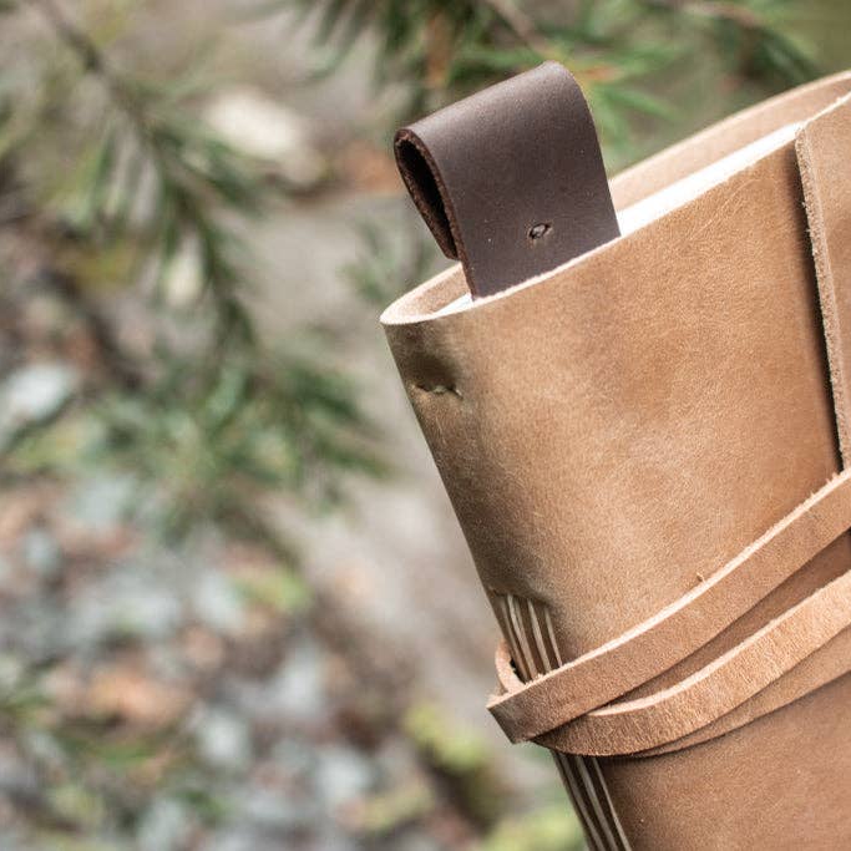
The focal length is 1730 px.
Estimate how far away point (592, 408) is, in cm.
33.1
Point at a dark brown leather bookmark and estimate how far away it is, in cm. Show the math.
Location: (511, 177)
Opposite edges: (494, 293), (528, 70)
Size in the image = √((528 - 494)² + (293 - 70)²) = 226 px
True size ≈ 4.3 cm
Depth = focal length · true size / size in the image = 1730 · 4.3 / 226 = 32.9 cm
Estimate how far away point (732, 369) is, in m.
0.345
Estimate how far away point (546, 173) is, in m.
0.333
